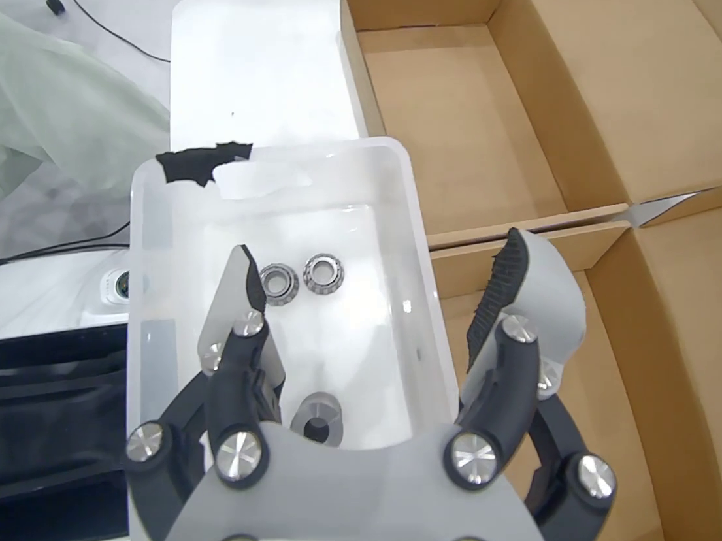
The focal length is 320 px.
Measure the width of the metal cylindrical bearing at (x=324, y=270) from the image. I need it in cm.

3.7 centimetres

